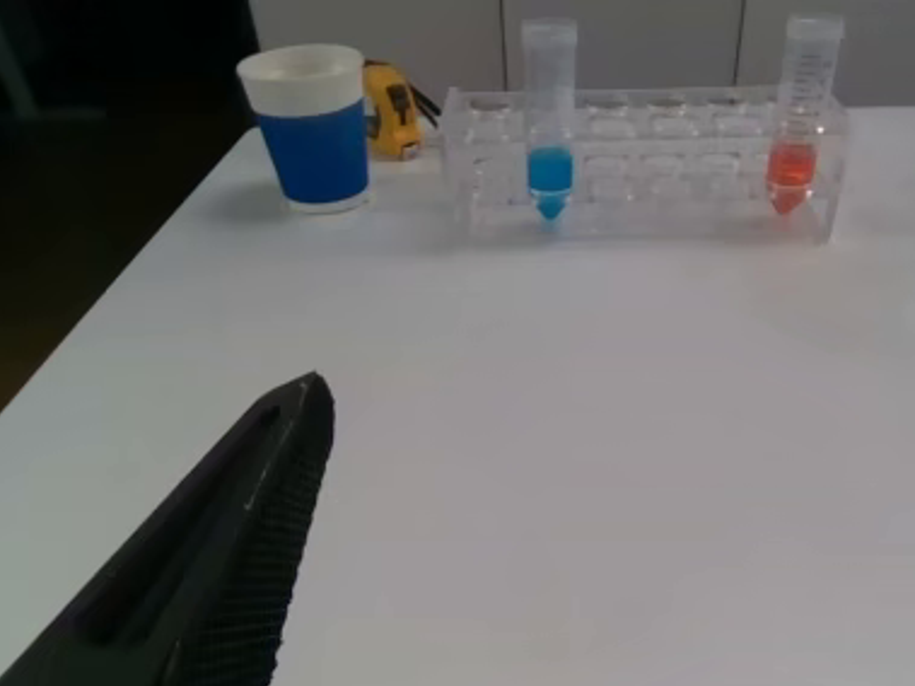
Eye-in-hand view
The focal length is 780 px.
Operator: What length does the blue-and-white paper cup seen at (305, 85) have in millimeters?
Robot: 106
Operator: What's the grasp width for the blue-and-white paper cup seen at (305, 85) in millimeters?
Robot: 63
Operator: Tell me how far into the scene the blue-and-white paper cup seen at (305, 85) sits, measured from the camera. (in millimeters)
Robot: 469
